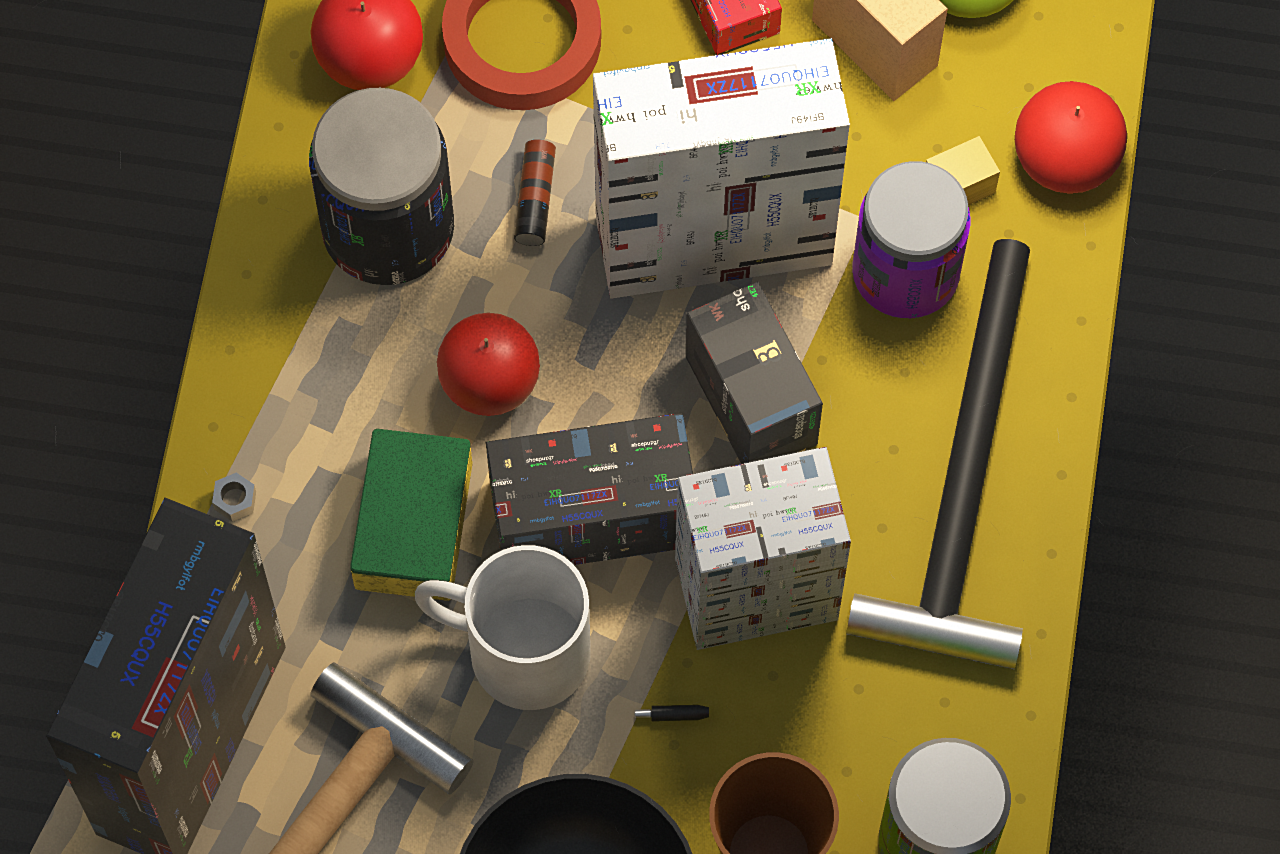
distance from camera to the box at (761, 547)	2.27 metres
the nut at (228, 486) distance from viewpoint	2.43 metres
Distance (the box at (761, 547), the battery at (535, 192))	0.36 metres
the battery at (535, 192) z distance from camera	2.50 metres
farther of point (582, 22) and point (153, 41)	point (153, 41)
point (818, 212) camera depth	2.42 metres
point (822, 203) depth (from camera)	2.40 metres
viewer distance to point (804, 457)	2.29 metres
